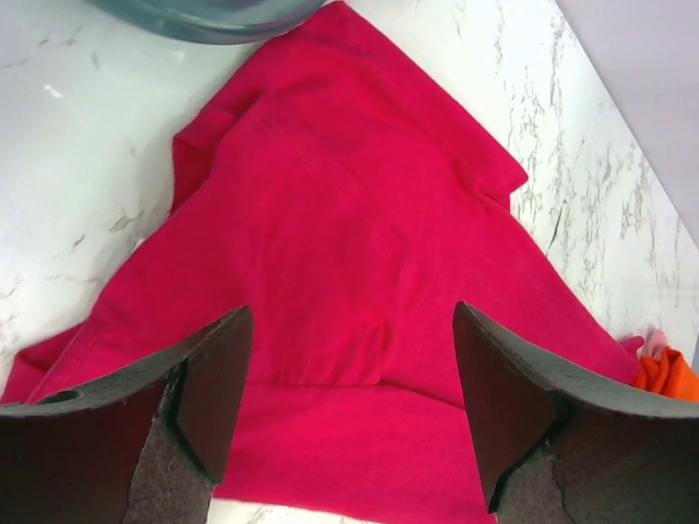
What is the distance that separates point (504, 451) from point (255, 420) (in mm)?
202

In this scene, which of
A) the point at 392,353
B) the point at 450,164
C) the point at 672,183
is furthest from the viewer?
the point at 672,183

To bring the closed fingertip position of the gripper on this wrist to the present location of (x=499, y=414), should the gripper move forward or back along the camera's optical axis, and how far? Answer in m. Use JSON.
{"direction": "back", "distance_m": 0.045}

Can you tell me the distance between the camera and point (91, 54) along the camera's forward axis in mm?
214

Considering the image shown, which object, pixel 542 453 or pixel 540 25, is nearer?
pixel 542 453

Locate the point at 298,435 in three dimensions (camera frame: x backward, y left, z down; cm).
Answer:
(-28.7, 3.8, 11.5)

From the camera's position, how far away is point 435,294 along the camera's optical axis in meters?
0.36

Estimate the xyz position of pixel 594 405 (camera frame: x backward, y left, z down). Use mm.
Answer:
(-66, -37, 22)

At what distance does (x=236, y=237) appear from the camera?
254 mm

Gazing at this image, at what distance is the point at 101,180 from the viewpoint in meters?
0.22

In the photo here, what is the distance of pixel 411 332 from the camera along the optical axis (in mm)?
346

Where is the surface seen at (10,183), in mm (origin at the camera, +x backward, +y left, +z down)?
(-197, 161, -37)

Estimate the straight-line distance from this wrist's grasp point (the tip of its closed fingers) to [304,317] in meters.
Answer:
0.14

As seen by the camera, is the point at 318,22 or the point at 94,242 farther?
the point at 318,22

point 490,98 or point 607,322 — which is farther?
point 607,322

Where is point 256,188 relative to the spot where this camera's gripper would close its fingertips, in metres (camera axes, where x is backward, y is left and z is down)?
(-0.112, 0.059, -0.064)

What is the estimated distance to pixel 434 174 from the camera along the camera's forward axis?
1.143 ft

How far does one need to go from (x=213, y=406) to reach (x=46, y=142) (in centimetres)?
17.6

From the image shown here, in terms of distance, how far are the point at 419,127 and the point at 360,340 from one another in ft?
0.55

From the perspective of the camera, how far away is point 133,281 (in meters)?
0.22

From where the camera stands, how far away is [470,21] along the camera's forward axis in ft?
1.24

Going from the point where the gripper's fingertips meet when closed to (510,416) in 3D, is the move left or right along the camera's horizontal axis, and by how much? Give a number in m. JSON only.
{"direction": "right", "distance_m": 0.037}

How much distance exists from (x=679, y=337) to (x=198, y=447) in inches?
33.24

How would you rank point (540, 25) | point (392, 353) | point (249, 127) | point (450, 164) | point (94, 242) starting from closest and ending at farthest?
point (94, 242) < point (249, 127) < point (392, 353) < point (450, 164) < point (540, 25)

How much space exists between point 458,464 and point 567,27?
477 millimetres

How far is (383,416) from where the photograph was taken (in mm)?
329

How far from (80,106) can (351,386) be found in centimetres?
23.7
